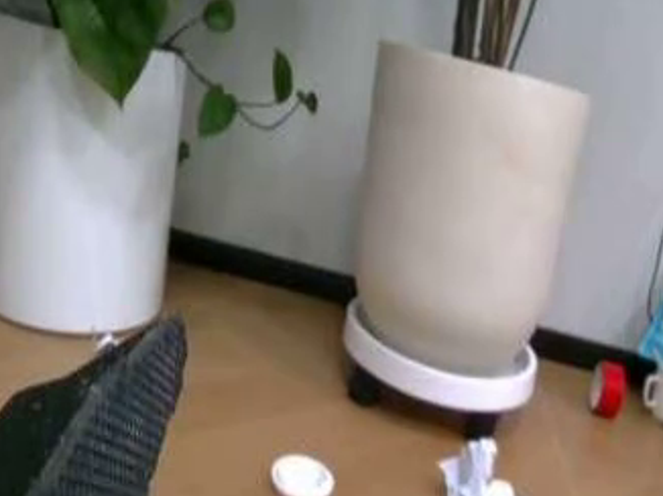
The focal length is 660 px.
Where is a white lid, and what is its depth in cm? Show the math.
Position in the image: (302, 478)
Endpoints: (273, 479), (332, 479)
Apparent size = 332 - 273 = 59 px
Actual size ≈ 8.8 cm
Depth = focal length · actual size / apparent size = 660 · 8.8 / 59 = 98.4 cm
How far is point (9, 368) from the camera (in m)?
1.089
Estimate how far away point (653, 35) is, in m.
1.528
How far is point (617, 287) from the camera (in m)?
1.649
